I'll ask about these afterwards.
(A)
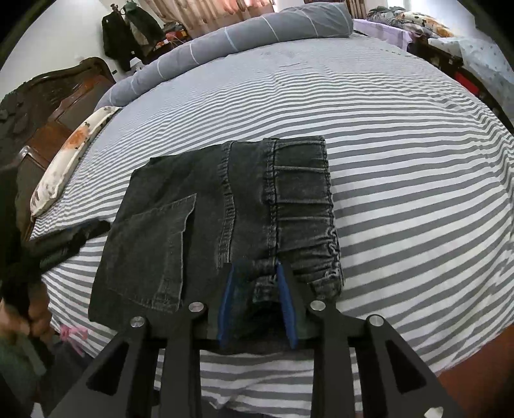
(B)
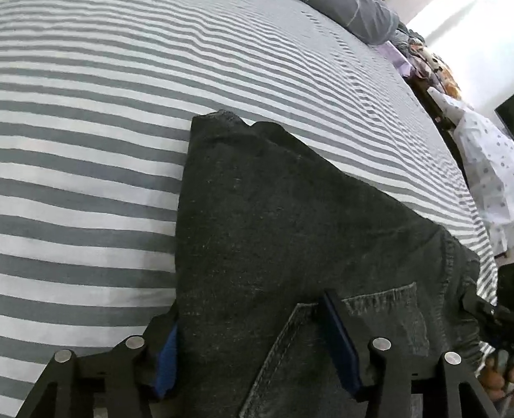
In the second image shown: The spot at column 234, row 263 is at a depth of 10.4 centimetres.
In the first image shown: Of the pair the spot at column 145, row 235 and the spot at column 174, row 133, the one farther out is the spot at column 174, row 133.
